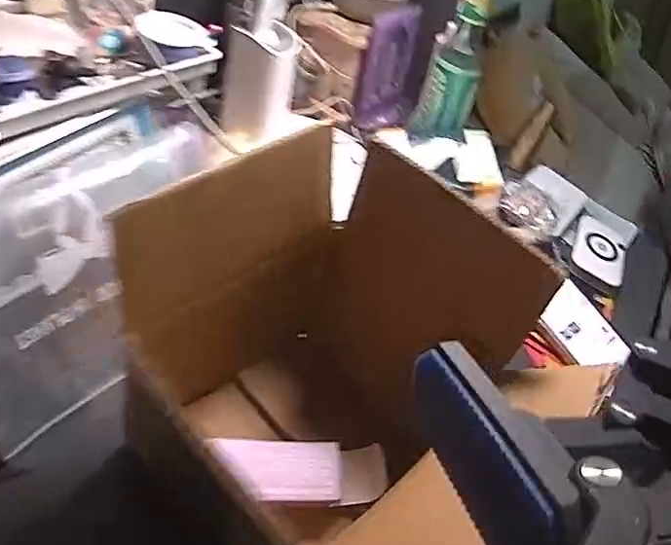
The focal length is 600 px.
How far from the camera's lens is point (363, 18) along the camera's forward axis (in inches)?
23.96

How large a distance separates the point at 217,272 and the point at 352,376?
0.490 ft

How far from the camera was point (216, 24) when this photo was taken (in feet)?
2.023

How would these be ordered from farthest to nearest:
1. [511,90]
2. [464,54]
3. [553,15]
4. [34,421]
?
[553,15]
[511,90]
[464,54]
[34,421]

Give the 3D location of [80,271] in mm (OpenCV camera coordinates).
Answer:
(-153, 2, 339)

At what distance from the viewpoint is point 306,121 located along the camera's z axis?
2.027 feet

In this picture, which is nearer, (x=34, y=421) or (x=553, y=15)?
(x=34, y=421)

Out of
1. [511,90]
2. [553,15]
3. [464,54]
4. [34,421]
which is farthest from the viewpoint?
[553,15]

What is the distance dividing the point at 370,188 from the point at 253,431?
16.7 centimetres

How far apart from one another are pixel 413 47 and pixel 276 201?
1.402ft

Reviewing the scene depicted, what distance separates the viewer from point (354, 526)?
0.242m

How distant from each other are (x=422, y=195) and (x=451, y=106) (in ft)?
0.934

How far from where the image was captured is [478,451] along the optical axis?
0.316ft

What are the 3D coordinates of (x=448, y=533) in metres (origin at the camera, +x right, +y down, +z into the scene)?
(0.049, 0.100, 0.214)

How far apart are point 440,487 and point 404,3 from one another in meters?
0.530

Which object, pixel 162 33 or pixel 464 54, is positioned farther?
pixel 464 54

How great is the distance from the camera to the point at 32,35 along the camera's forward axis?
335 millimetres

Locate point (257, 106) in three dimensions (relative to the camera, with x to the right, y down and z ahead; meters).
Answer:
(-0.067, -0.148, 0.517)

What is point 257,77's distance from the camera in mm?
500

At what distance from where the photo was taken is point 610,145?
1239 mm

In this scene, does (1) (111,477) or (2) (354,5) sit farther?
(2) (354,5)

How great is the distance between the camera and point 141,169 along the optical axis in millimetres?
367

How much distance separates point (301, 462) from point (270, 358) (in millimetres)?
84
